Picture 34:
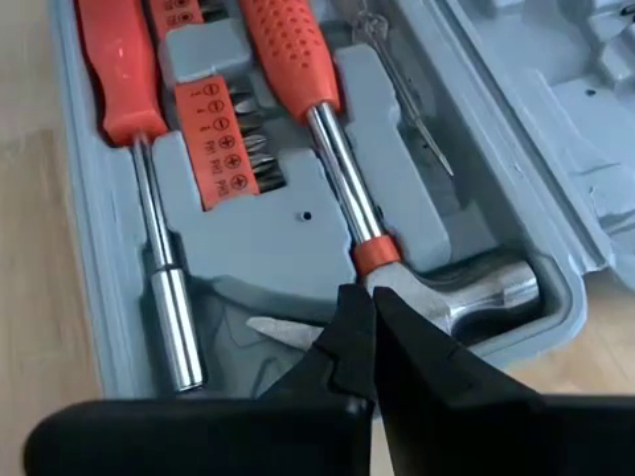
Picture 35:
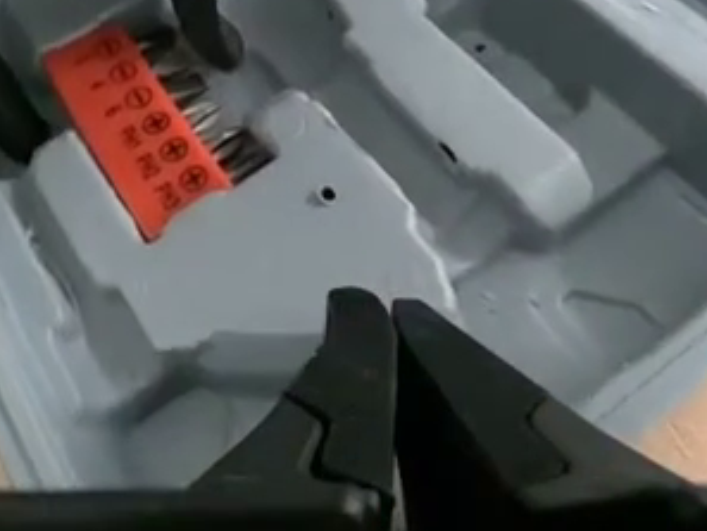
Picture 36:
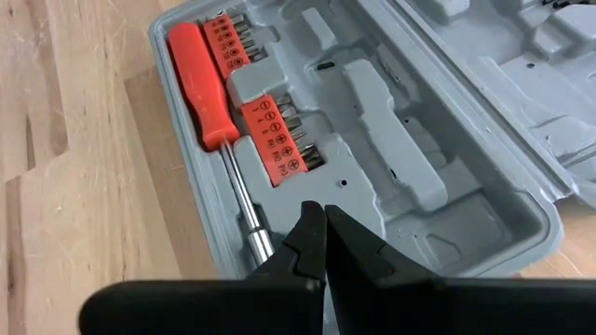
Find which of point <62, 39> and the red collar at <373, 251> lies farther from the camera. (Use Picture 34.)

Point <62, 39>.

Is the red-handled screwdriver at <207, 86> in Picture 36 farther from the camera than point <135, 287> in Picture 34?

Yes.

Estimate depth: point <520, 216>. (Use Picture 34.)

4.8 inches.

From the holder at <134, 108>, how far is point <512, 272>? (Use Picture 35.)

3.0 inches.

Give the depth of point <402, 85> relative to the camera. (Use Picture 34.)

5.9 inches.

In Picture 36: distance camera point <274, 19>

7.6 inches.

